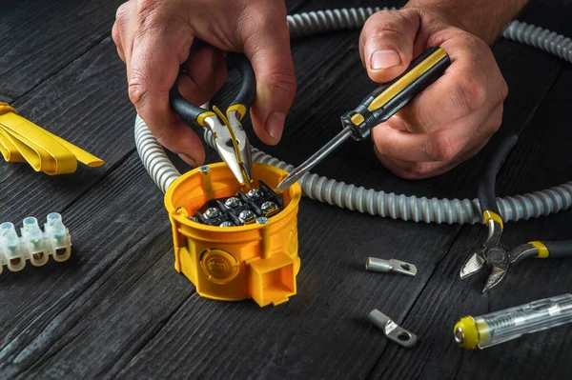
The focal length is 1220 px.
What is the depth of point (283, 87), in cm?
68.0
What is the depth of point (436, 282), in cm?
64.5
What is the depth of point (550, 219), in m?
0.69
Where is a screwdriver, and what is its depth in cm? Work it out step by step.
Position in the image: (379, 106)
Opposite edges: (278, 188), (446, 52)
Size in pixels = √((446 − 278)² + (188 − 52)²) = 216 px
Actual size ≈ 11.2 cm
Distance from the camera = focal length × actual size ÷ size in pixels = 1220 × 11.2 ÷ 216 = 63.3 cm
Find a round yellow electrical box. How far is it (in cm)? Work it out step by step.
Position in the image: (235, 245)
Opposite edges: (178, 178), (289, 296)
Size in pixels = √((289 − 178)² + (296 − 178)²) = 162 px
Actual size ≈ 8.2 cm
Distance from the camera = focal length × actual size ÷ size in pixels = 1220 × 8.2 ÷ 162 = 61.8 cm
